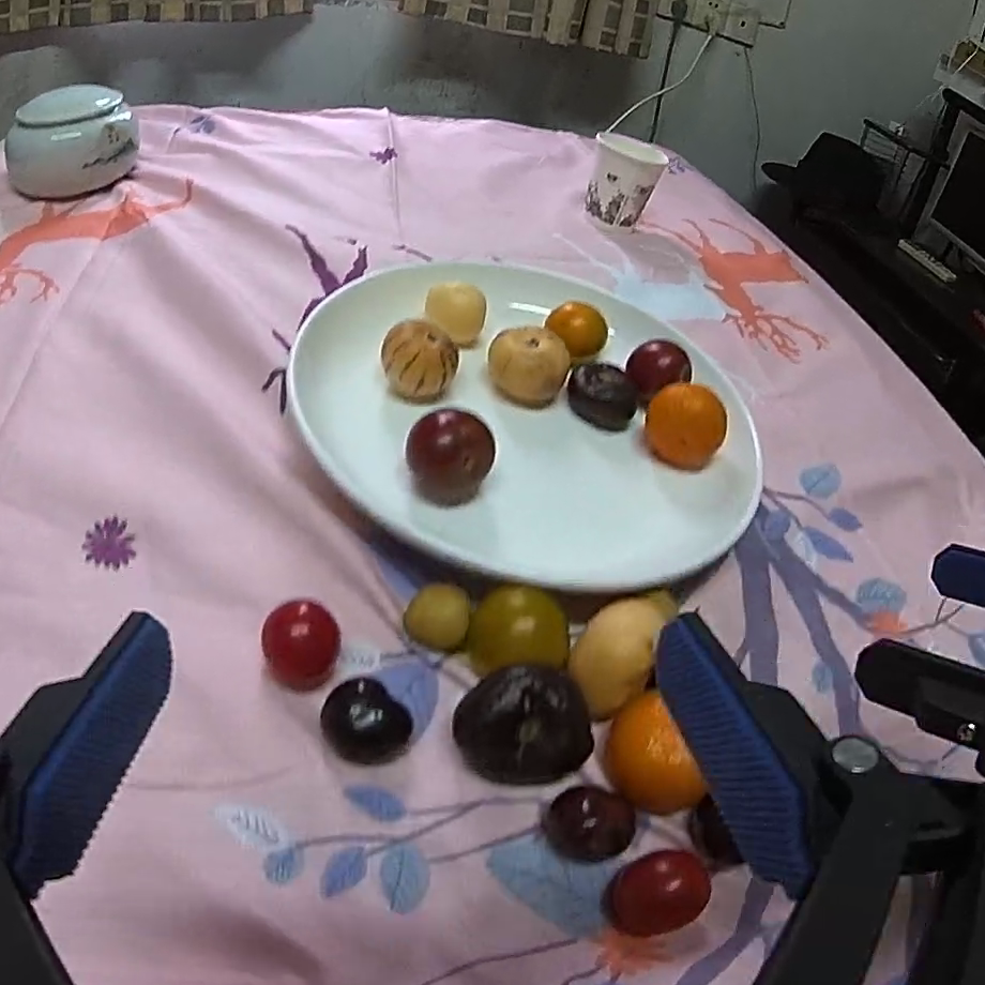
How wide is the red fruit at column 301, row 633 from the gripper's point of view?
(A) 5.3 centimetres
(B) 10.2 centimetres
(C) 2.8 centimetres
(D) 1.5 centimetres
C
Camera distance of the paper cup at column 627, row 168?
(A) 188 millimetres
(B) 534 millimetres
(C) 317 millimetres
B
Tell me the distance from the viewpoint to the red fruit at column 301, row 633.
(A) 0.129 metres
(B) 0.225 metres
B
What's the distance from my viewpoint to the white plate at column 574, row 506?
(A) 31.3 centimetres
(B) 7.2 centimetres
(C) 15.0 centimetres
A
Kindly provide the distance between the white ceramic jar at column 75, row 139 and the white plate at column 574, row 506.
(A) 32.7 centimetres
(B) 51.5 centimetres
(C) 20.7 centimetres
B
